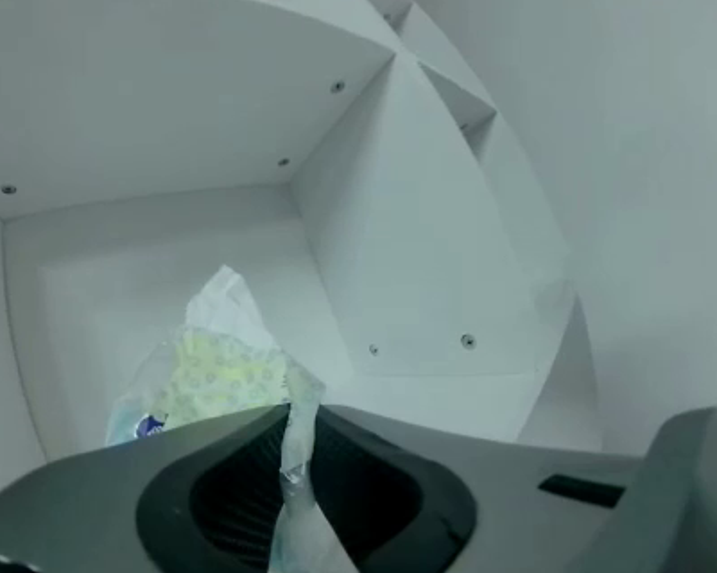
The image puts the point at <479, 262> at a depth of 0.23 m.
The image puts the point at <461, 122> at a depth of 0.41 m.
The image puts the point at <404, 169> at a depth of 0.25 m.
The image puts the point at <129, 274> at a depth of 0.23 m.
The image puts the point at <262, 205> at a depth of 0.35 m.
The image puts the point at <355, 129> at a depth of 0.27 m.
